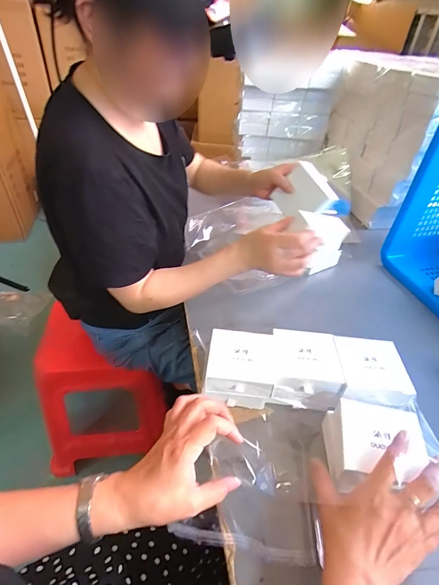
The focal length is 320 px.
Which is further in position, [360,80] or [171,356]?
[360,80]

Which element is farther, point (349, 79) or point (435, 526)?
point (349, 79)

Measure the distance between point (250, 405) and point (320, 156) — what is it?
86.2 cm

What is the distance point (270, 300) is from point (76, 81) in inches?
19.42

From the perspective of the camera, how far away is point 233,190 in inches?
29.69

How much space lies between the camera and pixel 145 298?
54.9 cm

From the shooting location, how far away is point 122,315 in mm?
685

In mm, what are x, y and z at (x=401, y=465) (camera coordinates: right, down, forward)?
(193, 184, 342)

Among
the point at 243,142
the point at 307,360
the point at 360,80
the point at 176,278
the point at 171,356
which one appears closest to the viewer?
the point at 307,360

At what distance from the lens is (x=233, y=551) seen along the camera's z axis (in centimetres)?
34.8

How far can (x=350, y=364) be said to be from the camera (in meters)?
0.459

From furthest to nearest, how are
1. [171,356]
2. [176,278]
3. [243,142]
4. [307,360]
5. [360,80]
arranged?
[243,142] → [360,80] → [171,356] → [176,278] → [307,360]

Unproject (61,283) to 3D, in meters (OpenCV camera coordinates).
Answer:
(-0.354, -0.020, 0.720)

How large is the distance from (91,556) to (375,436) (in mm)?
409

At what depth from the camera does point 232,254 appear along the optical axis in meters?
0.537

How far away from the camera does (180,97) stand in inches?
22.91

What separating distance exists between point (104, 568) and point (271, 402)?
30.4 centimetres

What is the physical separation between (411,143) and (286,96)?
0.415 metres

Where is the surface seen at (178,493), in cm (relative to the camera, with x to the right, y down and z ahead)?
(-3.8, 18.8, 30.1)

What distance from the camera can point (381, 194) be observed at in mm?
882

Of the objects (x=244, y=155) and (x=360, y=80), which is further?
(x=244, y=155)

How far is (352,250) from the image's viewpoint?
82.0cm

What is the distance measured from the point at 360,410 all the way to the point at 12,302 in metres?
1.744
